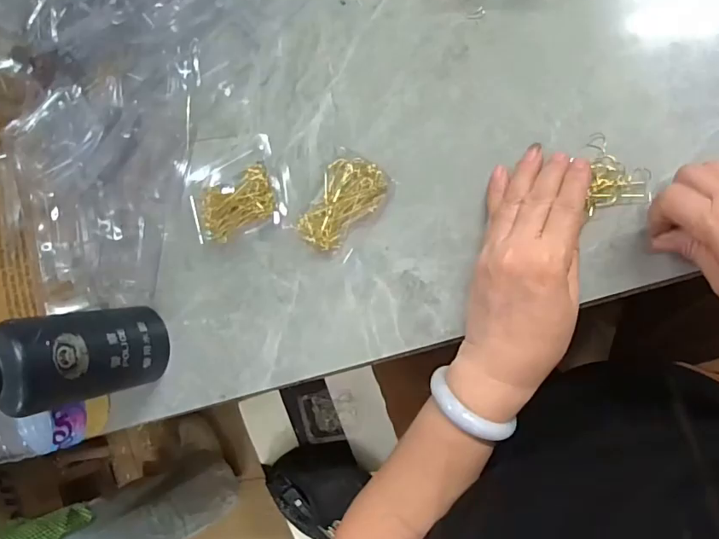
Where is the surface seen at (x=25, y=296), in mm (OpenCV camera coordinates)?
(-331, 15, 439)

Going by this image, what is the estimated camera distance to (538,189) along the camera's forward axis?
0.311 metres

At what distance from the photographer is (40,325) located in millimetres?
333

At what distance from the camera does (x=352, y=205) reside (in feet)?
1.230

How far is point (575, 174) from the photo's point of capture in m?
0.305

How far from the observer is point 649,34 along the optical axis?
308 mm

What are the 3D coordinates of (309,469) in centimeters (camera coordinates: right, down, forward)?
(-7.5, 26.7, 67.7)

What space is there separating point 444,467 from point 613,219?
19.8 centimetres

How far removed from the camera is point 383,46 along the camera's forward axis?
380mm

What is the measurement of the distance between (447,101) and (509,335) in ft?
0.573

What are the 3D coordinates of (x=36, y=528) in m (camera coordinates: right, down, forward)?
(-0.564, 0.394, 0.675)

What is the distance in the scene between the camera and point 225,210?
1.362 ft

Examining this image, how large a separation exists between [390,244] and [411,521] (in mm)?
191

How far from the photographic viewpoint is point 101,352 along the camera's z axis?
1.224 ft

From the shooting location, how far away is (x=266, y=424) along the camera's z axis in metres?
0.738
